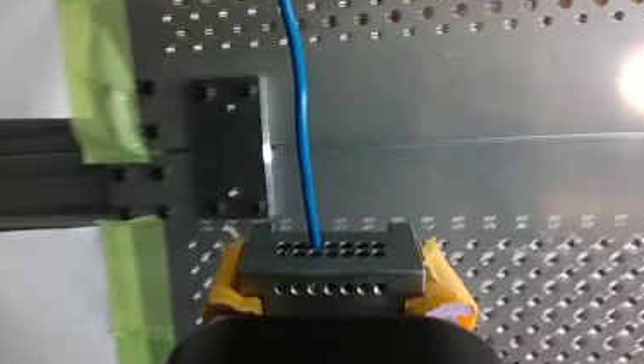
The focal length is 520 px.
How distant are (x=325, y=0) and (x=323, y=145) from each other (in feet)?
0.303

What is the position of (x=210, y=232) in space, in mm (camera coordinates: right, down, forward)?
(-82, 37, 378)

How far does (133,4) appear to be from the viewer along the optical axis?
0.352 m

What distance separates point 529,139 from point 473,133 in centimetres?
3.5

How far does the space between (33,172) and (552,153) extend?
36.8 centimetres

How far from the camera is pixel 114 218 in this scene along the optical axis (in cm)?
38.8

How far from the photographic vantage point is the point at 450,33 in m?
0.322

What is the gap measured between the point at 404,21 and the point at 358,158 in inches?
3.62

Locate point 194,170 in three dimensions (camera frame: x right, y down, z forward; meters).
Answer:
(-0.091, -0.008, 0.369)

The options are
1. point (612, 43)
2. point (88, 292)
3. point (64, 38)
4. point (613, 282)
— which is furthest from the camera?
point (88, 292)

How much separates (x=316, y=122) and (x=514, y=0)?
142 millimetres

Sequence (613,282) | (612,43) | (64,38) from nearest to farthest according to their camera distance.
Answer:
(612,43) < (613,282) < (64,38)

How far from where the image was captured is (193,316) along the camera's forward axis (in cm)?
39.5

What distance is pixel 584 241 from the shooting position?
1.101 feet

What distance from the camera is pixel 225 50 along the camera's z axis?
348 mm

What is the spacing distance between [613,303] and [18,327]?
451 millimetres

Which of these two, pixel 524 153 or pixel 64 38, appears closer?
pixel 524 153

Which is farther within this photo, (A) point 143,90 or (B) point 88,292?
(B) point 88,292

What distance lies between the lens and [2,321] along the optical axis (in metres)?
0.426

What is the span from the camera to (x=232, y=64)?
349 mm

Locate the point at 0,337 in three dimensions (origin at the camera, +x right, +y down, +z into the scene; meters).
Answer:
(-0.267, 0.129, 0.430)

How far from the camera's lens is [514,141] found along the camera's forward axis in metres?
0.330

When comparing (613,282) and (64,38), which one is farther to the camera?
(64,38)
